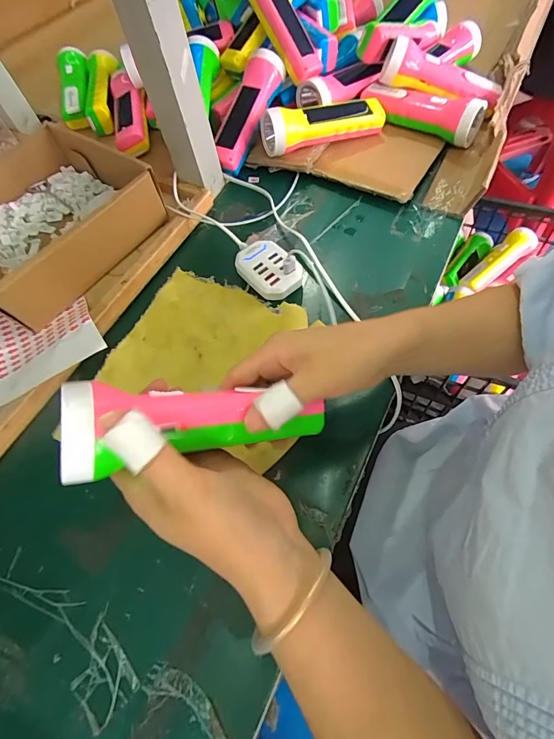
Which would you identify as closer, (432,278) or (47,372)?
(47,372)

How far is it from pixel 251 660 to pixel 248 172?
0.514 meters

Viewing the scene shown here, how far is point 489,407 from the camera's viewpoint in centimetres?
41.1

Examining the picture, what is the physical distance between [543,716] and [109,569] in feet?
0.928

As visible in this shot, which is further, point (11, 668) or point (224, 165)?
point (224, 165)

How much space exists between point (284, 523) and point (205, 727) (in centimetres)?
16.5

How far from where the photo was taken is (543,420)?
249 millimetres

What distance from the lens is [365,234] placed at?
1.463 ft

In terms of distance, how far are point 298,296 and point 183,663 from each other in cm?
32.1

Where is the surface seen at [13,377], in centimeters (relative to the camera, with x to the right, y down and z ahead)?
(-25.1, 0.6, 37.2)

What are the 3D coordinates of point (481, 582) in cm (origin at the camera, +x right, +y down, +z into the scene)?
(12.1, 12.5, 23.4)

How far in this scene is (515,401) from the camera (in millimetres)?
287

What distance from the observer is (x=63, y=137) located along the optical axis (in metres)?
0.465

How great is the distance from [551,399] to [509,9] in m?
0.864

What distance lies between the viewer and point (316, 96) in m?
0.497

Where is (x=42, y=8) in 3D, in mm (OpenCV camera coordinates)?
(-507, -785, 793)

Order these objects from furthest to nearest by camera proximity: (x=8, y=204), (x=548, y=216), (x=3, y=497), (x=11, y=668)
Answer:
(x=548, y=216), (x=8, y=204), (x=3, y=497), (x=11, y=668)

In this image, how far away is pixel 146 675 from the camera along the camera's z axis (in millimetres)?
281

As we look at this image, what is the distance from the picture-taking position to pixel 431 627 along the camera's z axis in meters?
0.316

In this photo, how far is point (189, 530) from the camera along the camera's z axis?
0.193 m

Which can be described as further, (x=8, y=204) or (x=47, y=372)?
(x=8, y=204)

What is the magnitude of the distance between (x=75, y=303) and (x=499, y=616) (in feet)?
1.452

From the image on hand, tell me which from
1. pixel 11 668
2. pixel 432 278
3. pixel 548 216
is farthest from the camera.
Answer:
pixel 548 216
